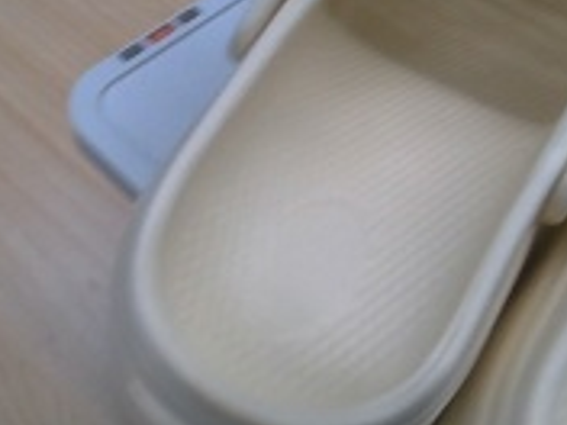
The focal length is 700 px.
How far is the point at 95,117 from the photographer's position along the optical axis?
0.428 meters

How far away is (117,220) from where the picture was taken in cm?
40.0

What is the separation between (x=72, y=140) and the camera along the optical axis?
425 millimetres

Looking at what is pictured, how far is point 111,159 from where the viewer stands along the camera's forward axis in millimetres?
415

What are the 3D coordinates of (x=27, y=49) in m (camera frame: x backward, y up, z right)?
(-0.456, 0.109, -0.172)

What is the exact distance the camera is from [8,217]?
39.4 cm

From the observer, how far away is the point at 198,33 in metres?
0.469

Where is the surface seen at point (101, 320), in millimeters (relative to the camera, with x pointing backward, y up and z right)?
(-369, -58, -98)

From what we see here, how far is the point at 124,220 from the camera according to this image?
0.400 metres

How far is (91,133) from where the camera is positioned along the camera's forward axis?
42.2 centimetres

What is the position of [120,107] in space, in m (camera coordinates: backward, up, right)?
(-0.434, 0.066, -0.103)

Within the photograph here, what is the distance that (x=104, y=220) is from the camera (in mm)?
399
